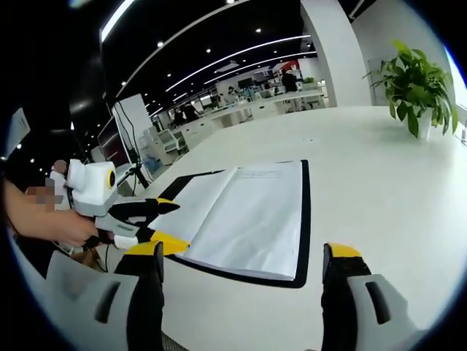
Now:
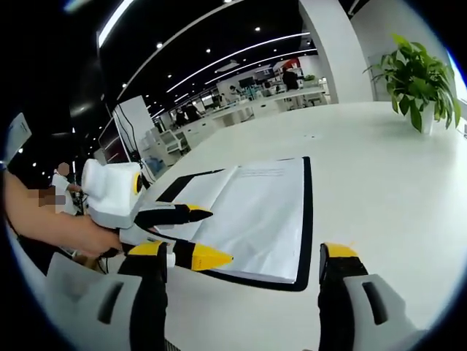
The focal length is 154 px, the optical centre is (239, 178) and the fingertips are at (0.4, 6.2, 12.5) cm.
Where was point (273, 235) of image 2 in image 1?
[274, 235]
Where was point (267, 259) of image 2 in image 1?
[268, 257]
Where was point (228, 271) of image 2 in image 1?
[229, 269]
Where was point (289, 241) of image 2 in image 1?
[288, 241]
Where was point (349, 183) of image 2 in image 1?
[346, 186]
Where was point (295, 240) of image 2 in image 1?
[294, 239]
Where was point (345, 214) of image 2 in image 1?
[342, 216]
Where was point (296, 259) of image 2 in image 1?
[295, 258]
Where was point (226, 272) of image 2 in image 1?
[227, 270]
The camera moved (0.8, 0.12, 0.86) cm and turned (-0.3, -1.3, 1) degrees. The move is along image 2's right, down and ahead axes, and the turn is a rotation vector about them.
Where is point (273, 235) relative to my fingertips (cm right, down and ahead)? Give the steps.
Match in image 1: (274, 235)
Lens distortion: small
With the camera's turn undone = (274, 235) rotated by (0.3, 1.3, -1) degrees = (279, 234)
Parallax in x = 279 - 273 = 6 px, too small to triangulate
Estimated depth ≈ 20.0 cm
Right of the camera ≈ 4.8 cm
Down from the camera ≈ 7.9 cm
Offset = (right, down, depth) - fingertips = (4.8, 7.9, 20.0) - (0.4, 6.2, 12.5) = (4.4, 1.7, 7.5) cm
Between the fingers? no
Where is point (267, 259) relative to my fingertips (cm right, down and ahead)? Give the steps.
Match in image 1: (268, 257)
Lens distortion: too large to triangulate
Estimated depth ≈ 16.8 cm
Right of the camera ≈ 3.5 cm
Down from the camera ≈ 9.8 cm
Offset = (right, down, depth) - fingertips = (3.5, 9.8, 16.8) - (0.4, 6.2, 12.5) = (3.1, 3.6, 4.3) cm
Between the fingers? no
